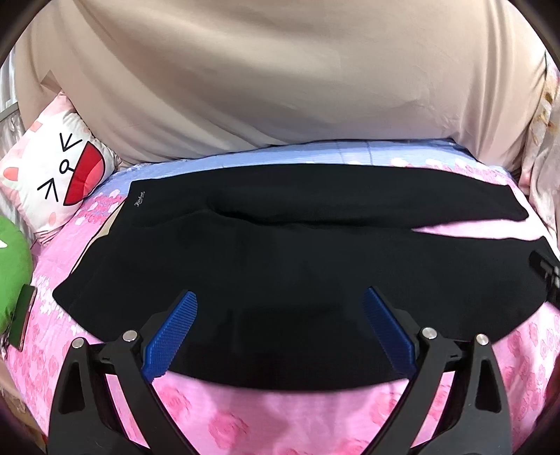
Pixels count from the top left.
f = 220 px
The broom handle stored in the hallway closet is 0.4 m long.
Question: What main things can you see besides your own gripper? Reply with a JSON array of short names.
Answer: ["black garment", "pink floral sheet", "white cushion with a face design", "beige cloth", "green object"]

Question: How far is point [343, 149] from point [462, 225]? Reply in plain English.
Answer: The Euclidean distance from point [343, 149] to point [462, 225] measures 30.2cm.

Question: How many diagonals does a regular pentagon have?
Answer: Five diagonals

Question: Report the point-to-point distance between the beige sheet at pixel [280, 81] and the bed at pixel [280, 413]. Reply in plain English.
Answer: Straight-line distance, the beige sheet at pixel [280, 81] to the bed at pixel [280, 413]: 42.0cm.

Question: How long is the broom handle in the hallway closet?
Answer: The broom handle is 0.4 m long.

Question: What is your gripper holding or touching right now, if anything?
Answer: Nothing, it's open and empty

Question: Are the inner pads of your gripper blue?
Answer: Yes, the inner pads of your gripper are blue.

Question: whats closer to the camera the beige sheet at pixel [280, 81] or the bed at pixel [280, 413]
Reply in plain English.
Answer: Between the beige sheet at pixel [280, 81] and the bed at pixel [280, 413], the lens is nearest to the bed.

